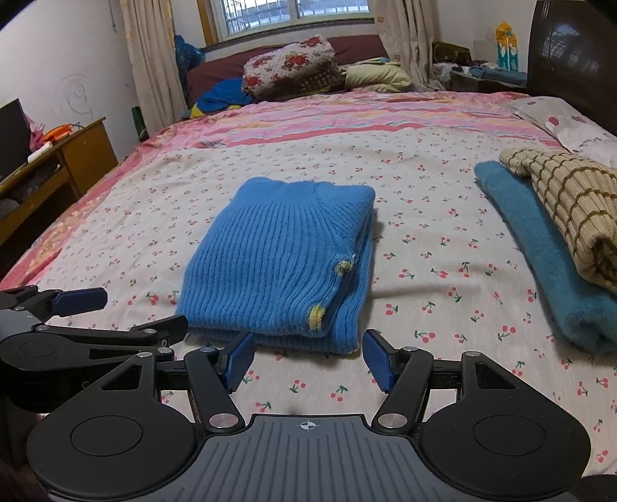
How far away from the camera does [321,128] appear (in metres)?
0.700

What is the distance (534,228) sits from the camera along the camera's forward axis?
23.4cm

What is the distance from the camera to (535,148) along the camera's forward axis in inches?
20.86

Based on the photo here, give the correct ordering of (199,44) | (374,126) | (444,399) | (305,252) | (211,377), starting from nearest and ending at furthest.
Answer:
1. (211,377)
2. (444,399)
3. (305,252)
4. (374,126)
5. (199,44)

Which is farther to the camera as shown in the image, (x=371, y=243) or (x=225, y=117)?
(x=225, y=117)

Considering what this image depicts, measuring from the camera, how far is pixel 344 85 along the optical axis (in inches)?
63.48

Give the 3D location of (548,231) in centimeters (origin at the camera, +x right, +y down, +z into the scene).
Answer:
(23.6, -3.6, 21.1)

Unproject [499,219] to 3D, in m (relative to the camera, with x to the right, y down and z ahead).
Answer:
(0.255, -0.063, 0.322)

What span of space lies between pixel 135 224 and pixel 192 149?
306 millimetres

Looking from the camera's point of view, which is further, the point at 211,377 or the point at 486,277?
the point at 486,277

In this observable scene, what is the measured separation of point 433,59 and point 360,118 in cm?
161.8

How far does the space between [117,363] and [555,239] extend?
33.5 centimetres

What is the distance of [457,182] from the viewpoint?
413mm

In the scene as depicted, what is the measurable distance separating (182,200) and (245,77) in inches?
59.46

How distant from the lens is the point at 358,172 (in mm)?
477

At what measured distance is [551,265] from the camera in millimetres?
201

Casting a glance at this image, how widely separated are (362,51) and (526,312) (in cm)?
214.8

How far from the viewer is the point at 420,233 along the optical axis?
316mm

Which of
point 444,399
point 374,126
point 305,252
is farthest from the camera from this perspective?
point 374,126

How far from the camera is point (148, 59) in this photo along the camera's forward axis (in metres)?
1.627

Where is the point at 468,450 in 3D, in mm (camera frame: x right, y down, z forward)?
(33, 37, 44)

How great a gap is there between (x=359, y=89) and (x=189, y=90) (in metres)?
1.471

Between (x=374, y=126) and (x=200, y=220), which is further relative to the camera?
(x=374, y=126)
